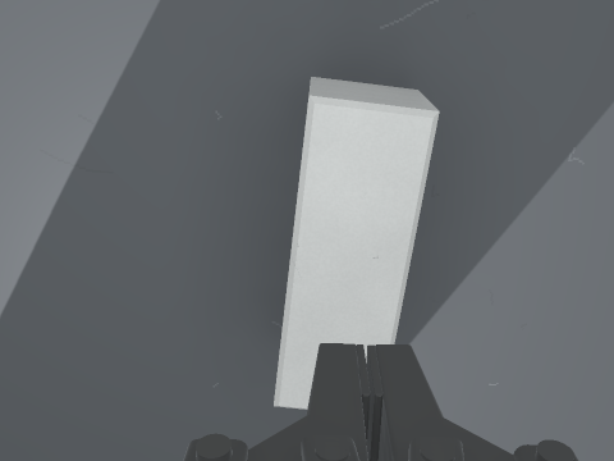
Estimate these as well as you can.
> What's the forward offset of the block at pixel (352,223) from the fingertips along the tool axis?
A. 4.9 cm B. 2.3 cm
A
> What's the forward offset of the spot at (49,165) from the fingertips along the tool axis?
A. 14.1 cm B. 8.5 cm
B
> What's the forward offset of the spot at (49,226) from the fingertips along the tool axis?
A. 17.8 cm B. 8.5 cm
B
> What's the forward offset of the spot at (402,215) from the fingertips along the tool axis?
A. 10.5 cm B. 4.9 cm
B
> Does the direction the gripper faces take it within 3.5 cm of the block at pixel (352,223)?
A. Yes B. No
A
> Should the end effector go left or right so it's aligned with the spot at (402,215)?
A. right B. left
A
